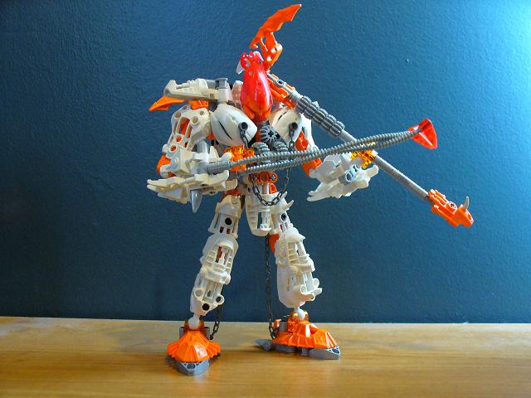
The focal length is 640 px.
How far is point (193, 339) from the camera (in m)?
0.478
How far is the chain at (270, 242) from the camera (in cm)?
51.2
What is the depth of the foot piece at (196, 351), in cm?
49.2
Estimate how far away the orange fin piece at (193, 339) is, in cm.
49.1
